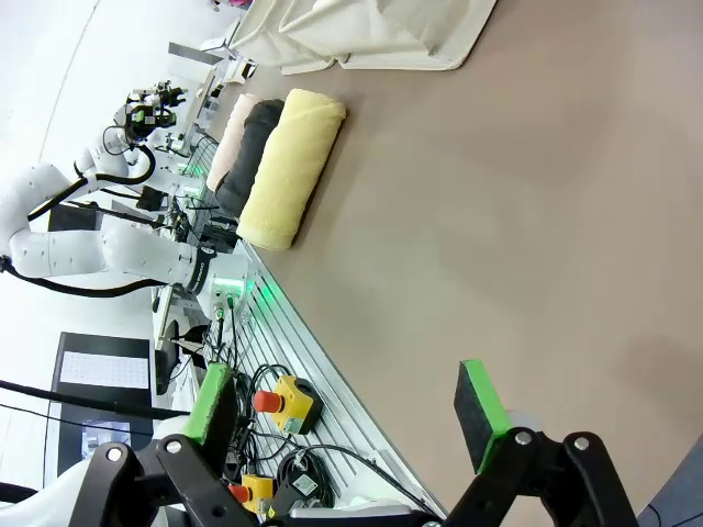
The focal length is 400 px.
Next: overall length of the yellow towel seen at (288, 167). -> 20.8 cm.
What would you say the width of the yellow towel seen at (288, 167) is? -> 7.8 cm.
